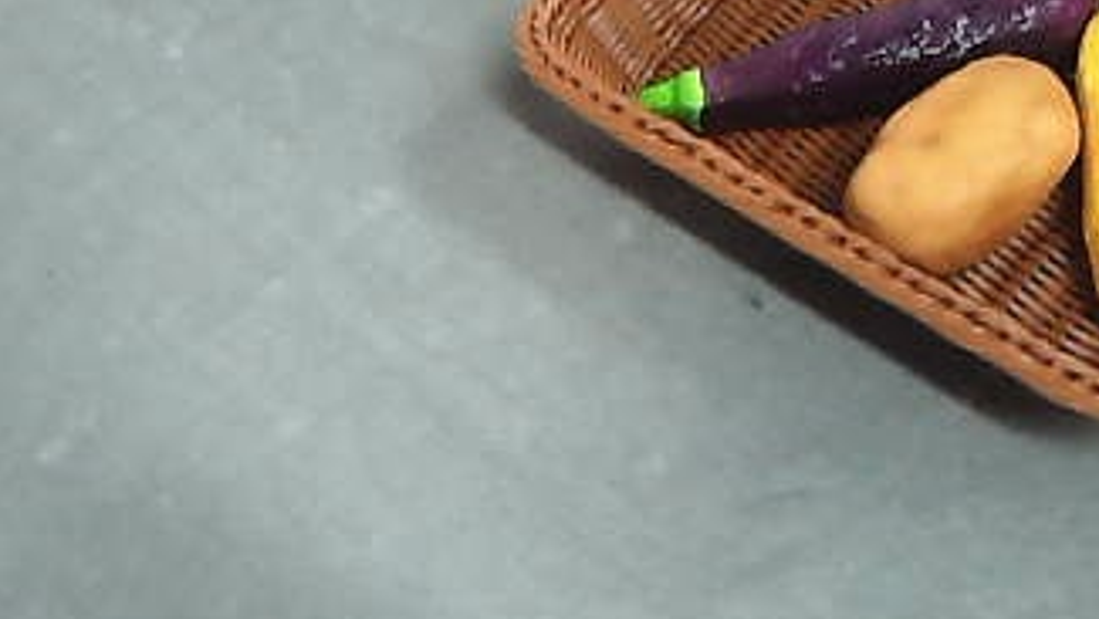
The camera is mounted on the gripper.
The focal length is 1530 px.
distance from camera to the potato near (962,164), in cm? -> 51.8 centimetres
the potato near (962,164), width
Give it in cm. -> 5.7 centimetres
How long do you think the potato near (962,164) is, in cm? -> 8.2 centimetres
